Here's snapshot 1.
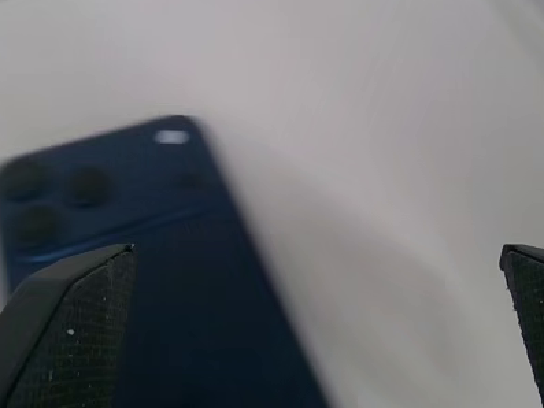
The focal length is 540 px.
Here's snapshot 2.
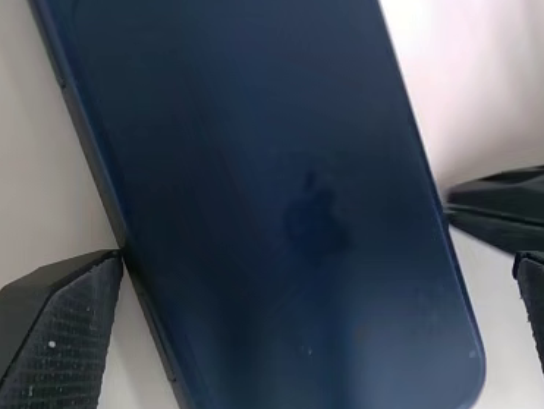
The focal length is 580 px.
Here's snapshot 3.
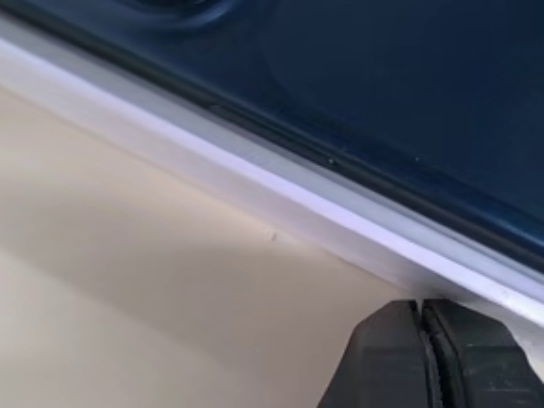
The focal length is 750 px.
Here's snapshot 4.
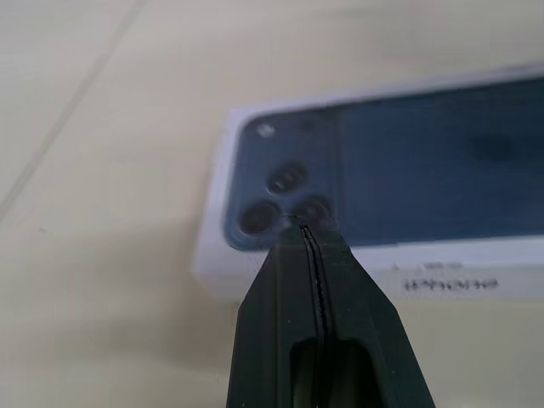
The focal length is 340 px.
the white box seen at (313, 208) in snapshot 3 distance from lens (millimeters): 91
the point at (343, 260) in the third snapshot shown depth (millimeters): 101
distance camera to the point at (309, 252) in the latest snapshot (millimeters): 75
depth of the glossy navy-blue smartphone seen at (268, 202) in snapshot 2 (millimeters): 106
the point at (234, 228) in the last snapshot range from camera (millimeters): 131
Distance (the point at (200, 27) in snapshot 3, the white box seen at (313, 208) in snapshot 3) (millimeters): 26
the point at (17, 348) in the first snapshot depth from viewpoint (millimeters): 62
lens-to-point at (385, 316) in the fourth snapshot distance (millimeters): 62
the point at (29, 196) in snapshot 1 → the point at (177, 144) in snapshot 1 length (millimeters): 53
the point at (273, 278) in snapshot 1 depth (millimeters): 170
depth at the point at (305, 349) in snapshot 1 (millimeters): 157
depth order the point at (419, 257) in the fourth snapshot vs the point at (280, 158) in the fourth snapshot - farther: point at (280, 158) in the fourth snapshot
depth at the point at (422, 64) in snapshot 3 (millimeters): 91
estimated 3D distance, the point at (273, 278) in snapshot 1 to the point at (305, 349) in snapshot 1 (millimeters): 25
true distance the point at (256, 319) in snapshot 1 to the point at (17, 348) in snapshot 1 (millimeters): 99
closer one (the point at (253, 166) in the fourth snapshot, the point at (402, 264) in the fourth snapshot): point at (402, 264) in the fourth snapshot
